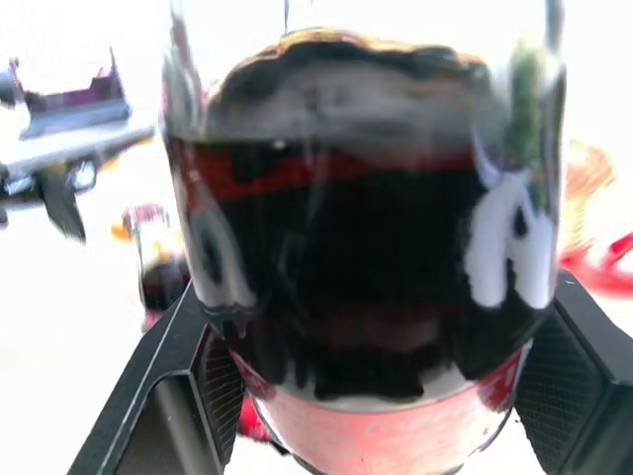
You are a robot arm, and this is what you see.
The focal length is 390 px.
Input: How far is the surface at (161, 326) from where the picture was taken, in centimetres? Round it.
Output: Roughly 6 centimetres.
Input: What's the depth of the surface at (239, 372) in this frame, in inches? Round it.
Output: The surface at (239, 372) sits about 3 inches away.
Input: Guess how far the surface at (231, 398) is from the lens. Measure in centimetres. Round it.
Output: Around 7 centimetres.
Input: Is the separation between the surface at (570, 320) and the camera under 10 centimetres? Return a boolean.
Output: true
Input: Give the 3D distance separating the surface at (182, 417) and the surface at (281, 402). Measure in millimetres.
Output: Around 15 millimetres, point to point.
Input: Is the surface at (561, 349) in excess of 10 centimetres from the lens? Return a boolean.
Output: false
